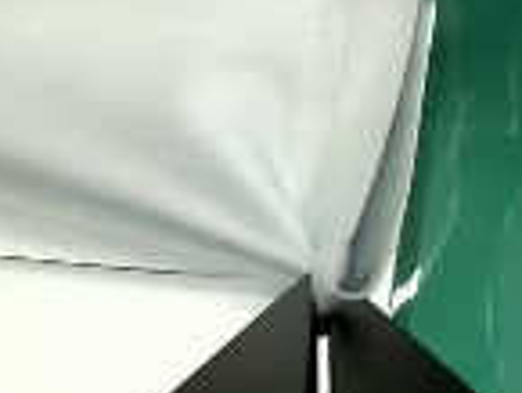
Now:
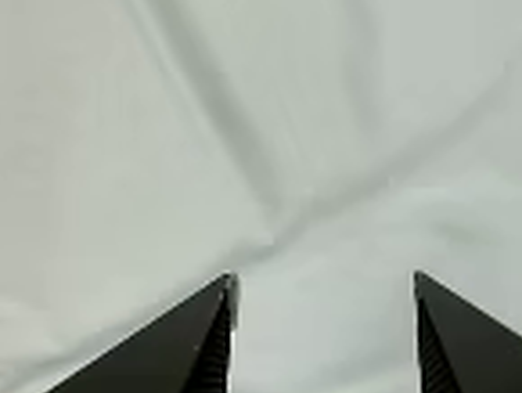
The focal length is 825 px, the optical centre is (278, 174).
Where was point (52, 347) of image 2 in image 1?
out of view
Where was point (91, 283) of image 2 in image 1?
out of view
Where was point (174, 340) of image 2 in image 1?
on the gripper
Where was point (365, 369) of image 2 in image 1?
out of view
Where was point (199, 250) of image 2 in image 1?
out of view
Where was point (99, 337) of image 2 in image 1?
out of view
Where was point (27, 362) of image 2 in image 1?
out of view
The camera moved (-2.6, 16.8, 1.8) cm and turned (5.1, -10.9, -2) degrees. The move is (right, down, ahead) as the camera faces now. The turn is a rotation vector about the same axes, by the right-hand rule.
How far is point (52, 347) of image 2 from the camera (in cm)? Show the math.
Match in image 1: out of view, so can't triangulate
Depth by eye: about 41.2 cm
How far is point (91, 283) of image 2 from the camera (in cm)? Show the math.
Match in image 1: out of view, so can't triangulate
Depth by eye: about 39.2 cm
